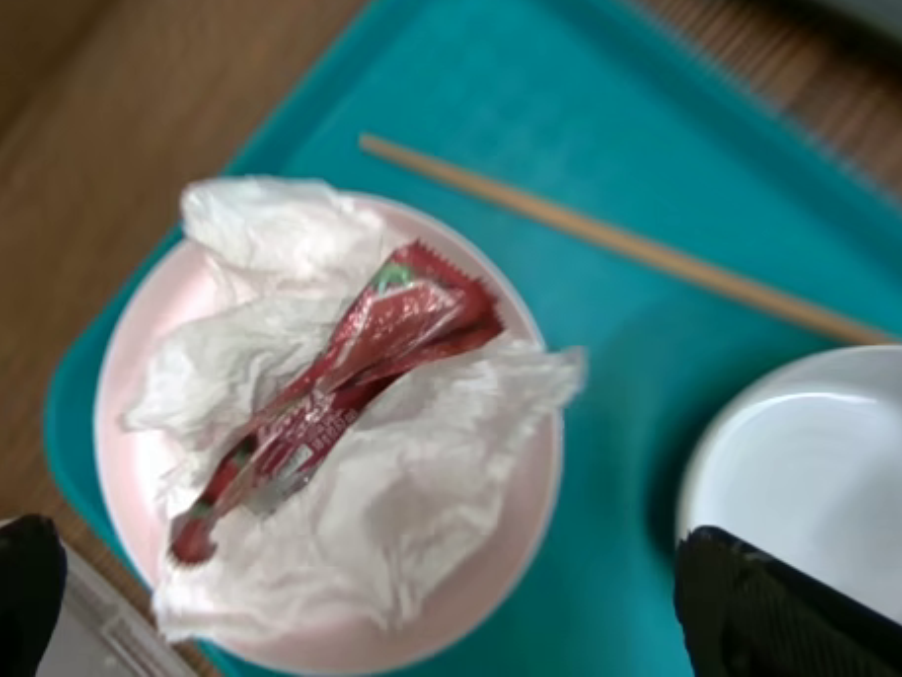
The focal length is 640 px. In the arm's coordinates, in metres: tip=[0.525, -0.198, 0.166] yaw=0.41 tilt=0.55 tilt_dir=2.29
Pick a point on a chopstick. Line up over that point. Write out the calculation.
Chopstick: pixel (658, 255)
Going straight down, the gripper lands at: (444, 438)
Error right in the image ≈ 0.082 m
Error up in the image ≈ 0.070 m
Image right, in the arm's axes = (cos(yaw), sin(yaw)) = (cos(0.41), sin(0.41)) = (0.917, 0.399)
Image up, in the arm's axes = (-sin(yaw), cos(yaw)) = (-0.399, 0.917)
Move = error right × image right + error up × image up = 0.082 × (0.917, 0.399) + 0.070 × (-0.399, 0.917) = (0.047, 0.097) m
Goal = tip + move = (0.525, -0.198) + (0.047, 0.097) = (0.572, -0.101) m
Distance to move = √(0.047² + 0.097²) = 0.108 m
Lined up already (within 0.02 m)? 0.108 ≥ 0.02, so no
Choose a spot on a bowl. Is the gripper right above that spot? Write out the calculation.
Bowl: pixel (352, 648)
Going straight down, the gripper lands at: (444, 438)
Error right in the image ≈ -0.035 m
Error up in the image ≈ -0.083 m
Image right, in the arm's axes = (cos(yaw), sin(yaw)) = (cos(0.41), sin(0.41)) = (0.917, 0.399)
Image up, in the arm's axes = (-sin(yaw), cos(yaw)) = (-0.399, 0.917)
Move = error right × image right + error up × image up = -0.035 × (0.917, 0.399) + (-0.083) × (-0.399, 0.917) = (0.001, -0.090) m
Goal = tip + move = (0.525, -0.198) + (0.001, -0.090) = (0.526, -0.288) m
Distance to move = √(0.001² + (-0.090)²) = 0.090 m
Lined up (within 0.02 m)? 0.090 ≥ 0.02, so no
